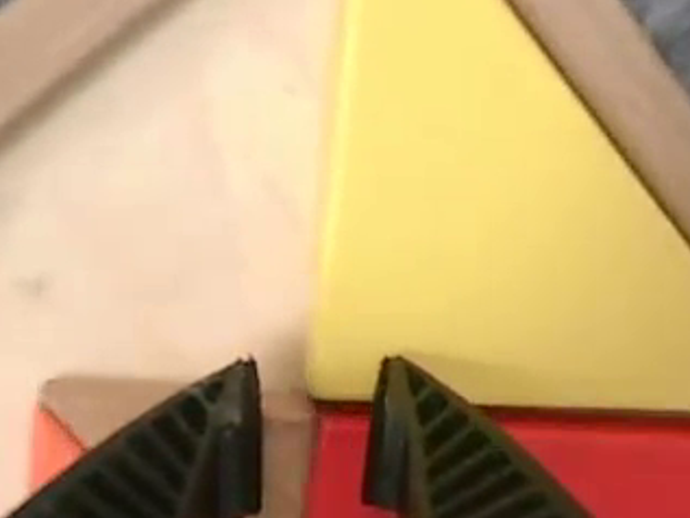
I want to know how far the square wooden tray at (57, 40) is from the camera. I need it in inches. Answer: Approximately 4.6in.
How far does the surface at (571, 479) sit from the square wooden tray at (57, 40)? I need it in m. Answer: Approximately 0.088m.
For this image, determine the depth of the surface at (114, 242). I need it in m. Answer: Approximately 0.128m.
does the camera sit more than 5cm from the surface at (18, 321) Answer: Yes.
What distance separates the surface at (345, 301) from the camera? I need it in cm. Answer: Approximately 12.9cm.
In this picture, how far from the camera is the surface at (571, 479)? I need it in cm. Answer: Approximately 13.7cm.
